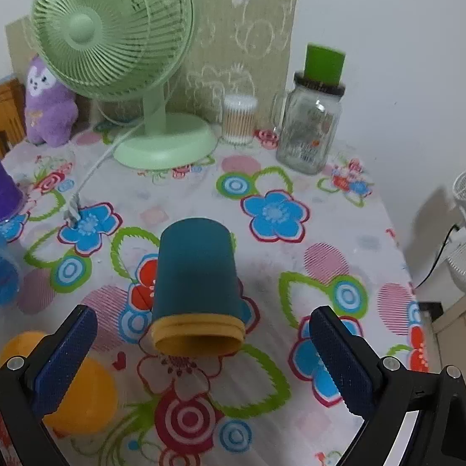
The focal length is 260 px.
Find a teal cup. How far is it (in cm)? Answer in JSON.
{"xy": [194, 274], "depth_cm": 18.0}
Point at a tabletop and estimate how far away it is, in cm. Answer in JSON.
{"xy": [289, 216], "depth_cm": 29.7}
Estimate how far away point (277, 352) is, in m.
0.191
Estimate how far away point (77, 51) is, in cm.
20.2
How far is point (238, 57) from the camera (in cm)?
36.5
